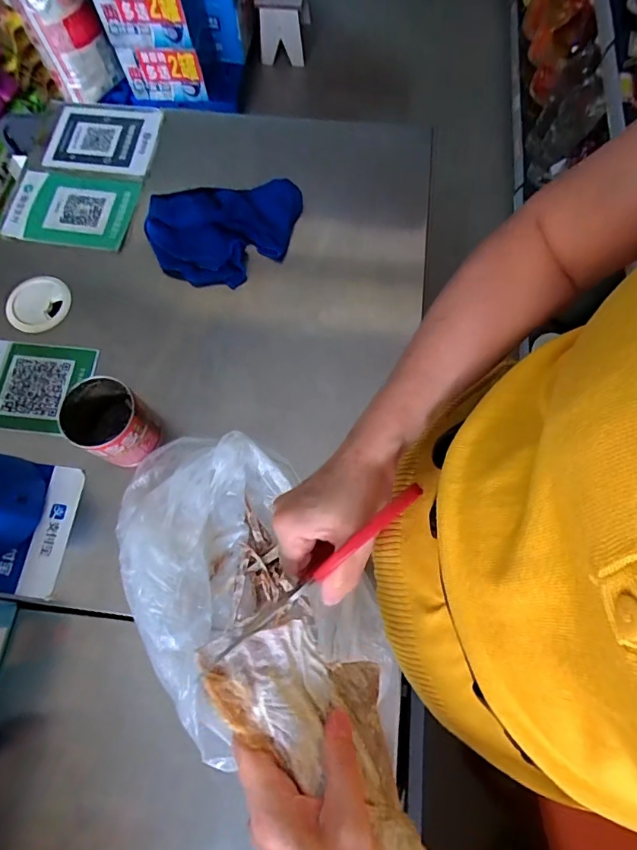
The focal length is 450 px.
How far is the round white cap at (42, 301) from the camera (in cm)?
49.7
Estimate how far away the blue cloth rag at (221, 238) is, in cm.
51.1
